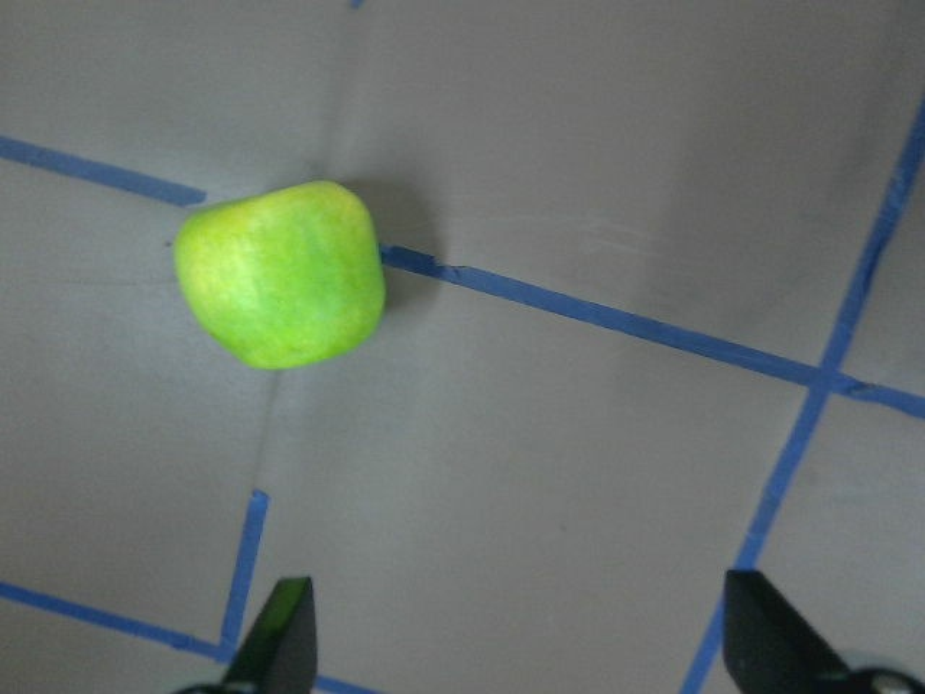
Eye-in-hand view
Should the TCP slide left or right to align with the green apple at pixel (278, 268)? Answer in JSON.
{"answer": "left"}
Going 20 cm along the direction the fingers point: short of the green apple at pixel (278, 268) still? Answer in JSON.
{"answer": false}
